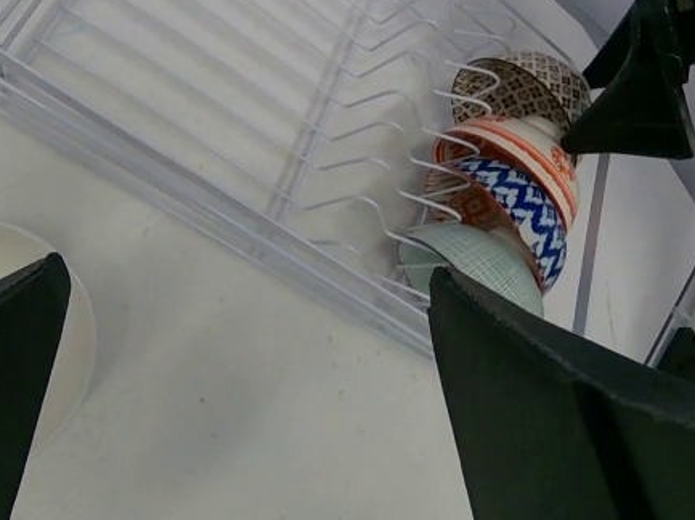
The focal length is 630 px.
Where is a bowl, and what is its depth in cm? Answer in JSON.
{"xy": [475, 254], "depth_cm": 37.3}
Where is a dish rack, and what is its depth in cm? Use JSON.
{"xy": [236, 18], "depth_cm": 47.6}
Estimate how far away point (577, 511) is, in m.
0.08
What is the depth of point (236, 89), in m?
0.46
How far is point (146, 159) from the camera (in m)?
0.41
